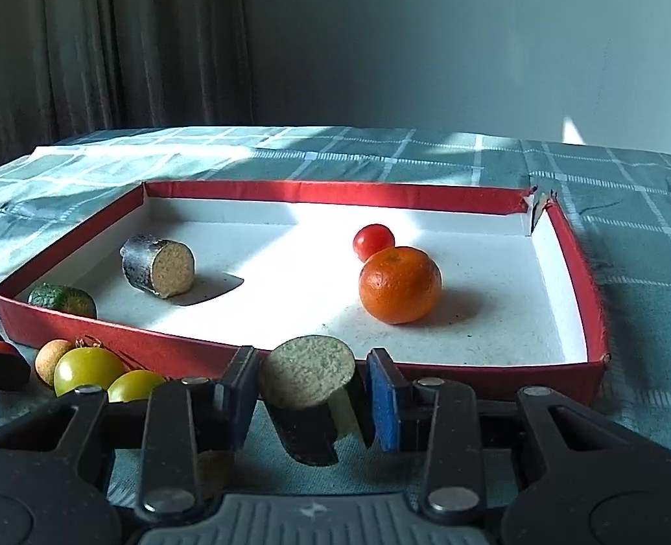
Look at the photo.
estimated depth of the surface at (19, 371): 19.5 centimeters
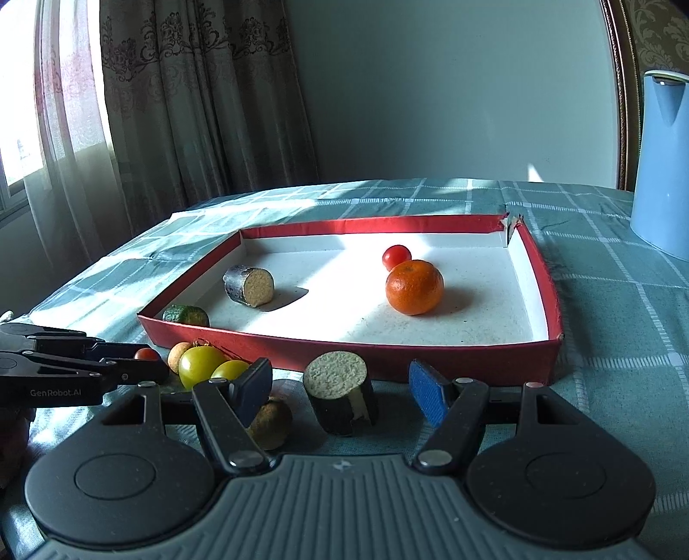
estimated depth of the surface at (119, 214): 81.4 centimeters
